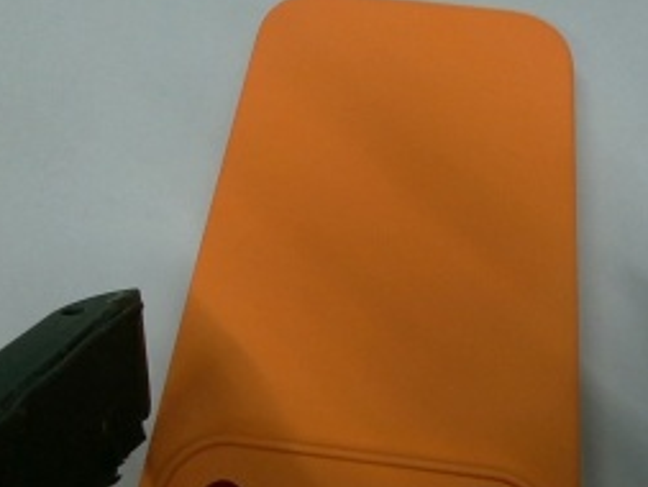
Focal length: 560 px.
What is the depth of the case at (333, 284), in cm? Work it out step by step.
Physical span ≈ 7.2 cm
Opposite edges: (193, 284), (575, 284)
Span in the image = 575 - 193 = 382 px
Depth = focal length * physical span / span in the image = 560 * 7.2 / 382 = 10.6 cm
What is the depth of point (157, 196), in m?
0.13
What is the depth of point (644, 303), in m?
0.12
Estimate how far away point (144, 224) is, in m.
0.12
